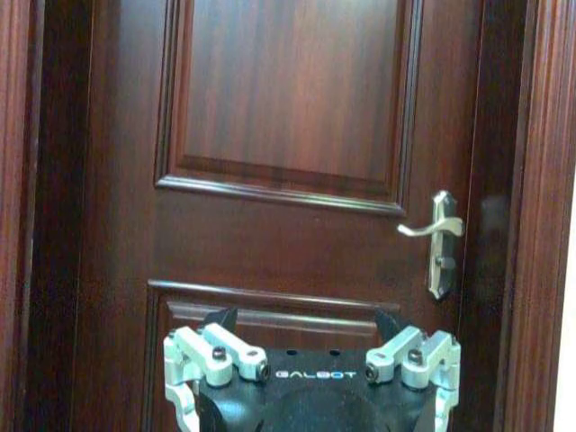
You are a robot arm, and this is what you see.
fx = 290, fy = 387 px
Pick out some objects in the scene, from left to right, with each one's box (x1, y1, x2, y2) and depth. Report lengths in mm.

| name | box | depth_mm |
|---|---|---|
| brown wooden door | [73, 0, 482, 430] | 499 |
| silver door handle | [397, 217, 464, 237] | 475 |

